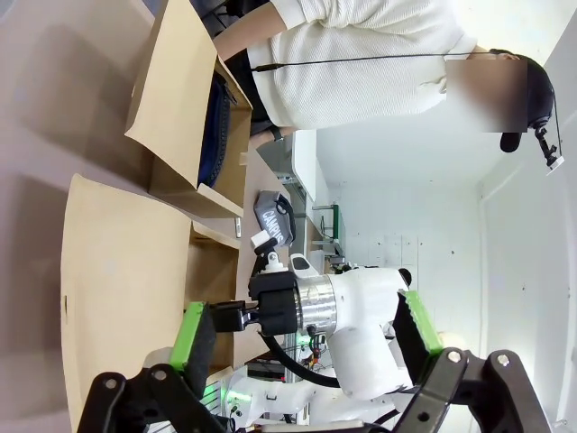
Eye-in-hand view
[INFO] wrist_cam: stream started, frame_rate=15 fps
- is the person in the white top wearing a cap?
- Yes, a dark one.
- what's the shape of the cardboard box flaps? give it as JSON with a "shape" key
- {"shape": "rectangular"}
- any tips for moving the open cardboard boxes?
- Grip them by the side walls rather than the loose flaps, so they don't bend or tear.
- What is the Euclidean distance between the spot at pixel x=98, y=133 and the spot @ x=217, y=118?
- The distance is about 220mm.
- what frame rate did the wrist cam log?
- The wrist cam logged a frame rate of 15 fps.
